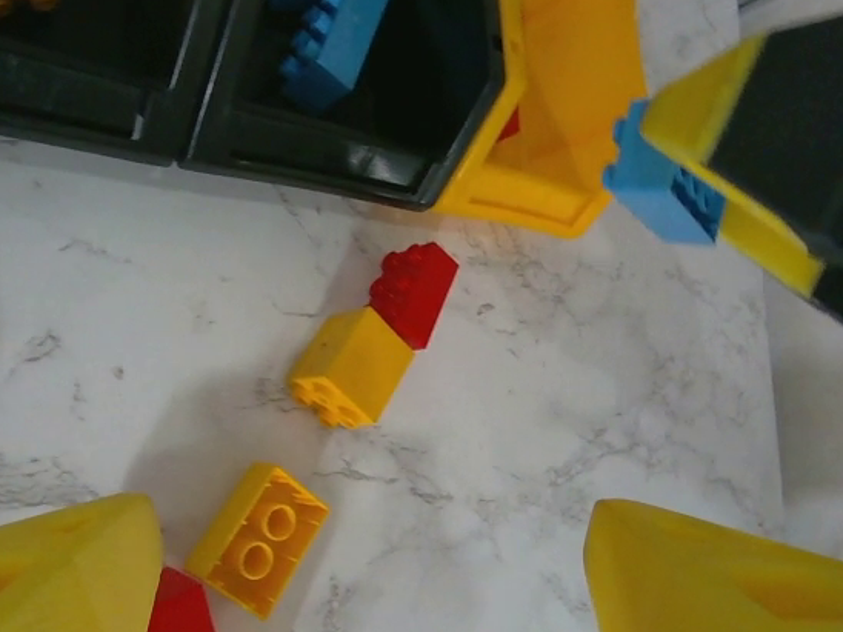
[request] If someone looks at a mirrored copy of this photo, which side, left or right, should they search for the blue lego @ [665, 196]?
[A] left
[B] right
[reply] [A]
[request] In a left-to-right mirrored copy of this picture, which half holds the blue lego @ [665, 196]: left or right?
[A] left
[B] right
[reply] [A]
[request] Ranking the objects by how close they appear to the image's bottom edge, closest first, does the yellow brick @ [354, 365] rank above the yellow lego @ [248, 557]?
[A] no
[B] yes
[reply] [A]
